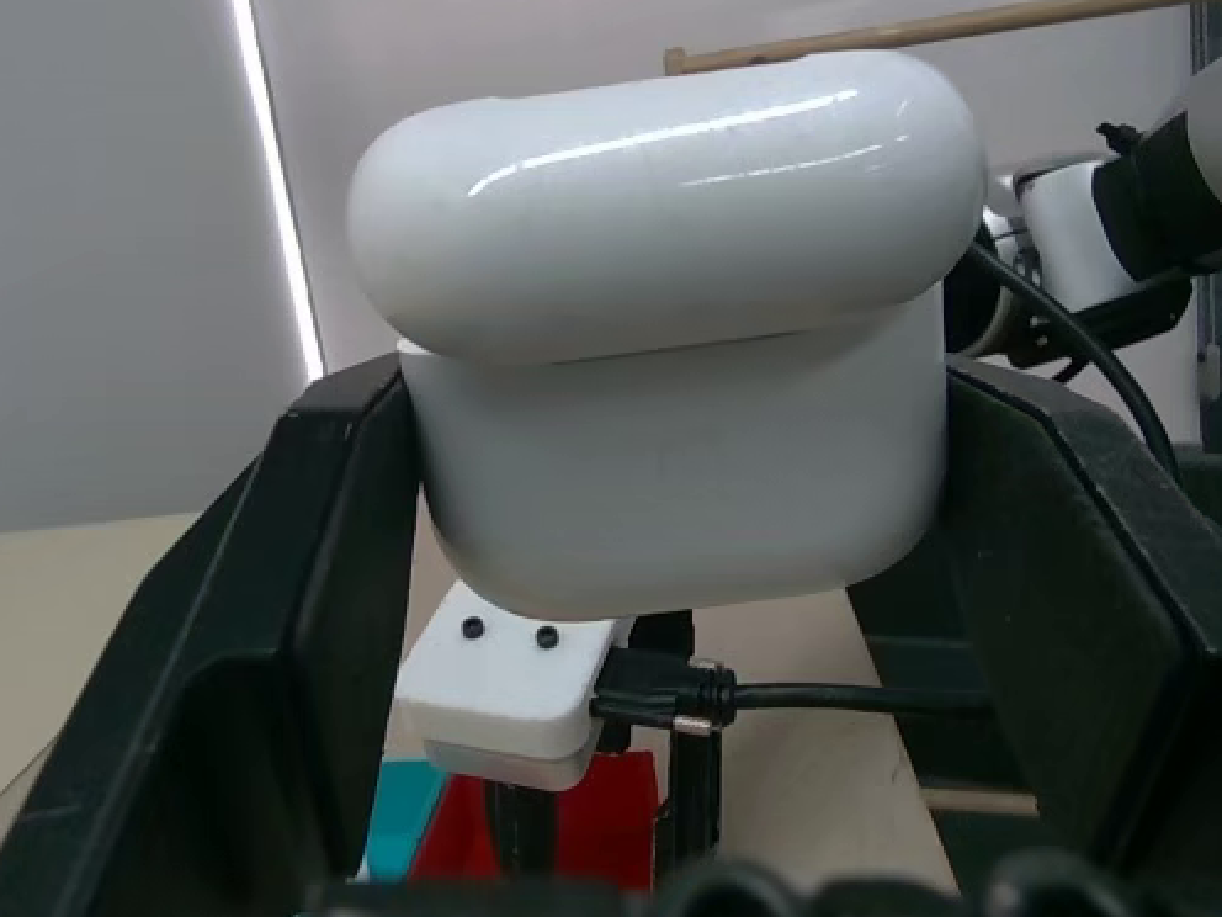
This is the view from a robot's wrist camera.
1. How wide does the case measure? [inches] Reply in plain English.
The real-world width of the case is close to 1.9 in.
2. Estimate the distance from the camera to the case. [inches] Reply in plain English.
The case sits 3.4 in from the camera.
